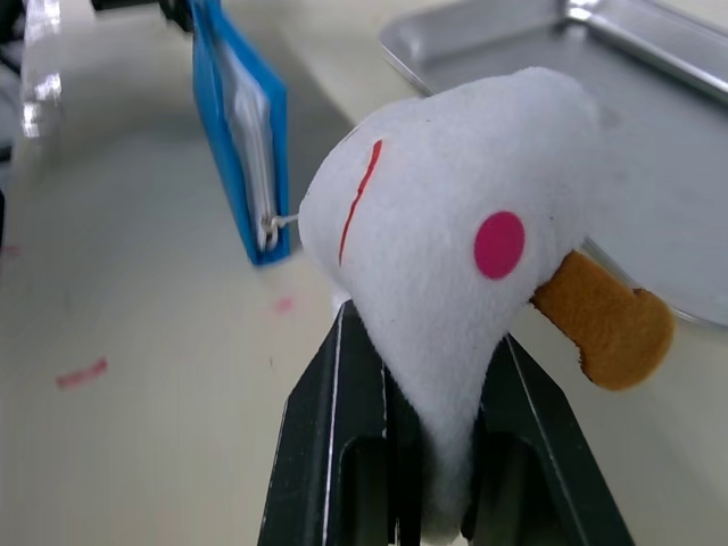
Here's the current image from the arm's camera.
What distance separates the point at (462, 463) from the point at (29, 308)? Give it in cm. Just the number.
23.1
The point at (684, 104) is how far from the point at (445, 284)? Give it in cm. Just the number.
30.2
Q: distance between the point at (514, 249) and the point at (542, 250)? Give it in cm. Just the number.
0.6
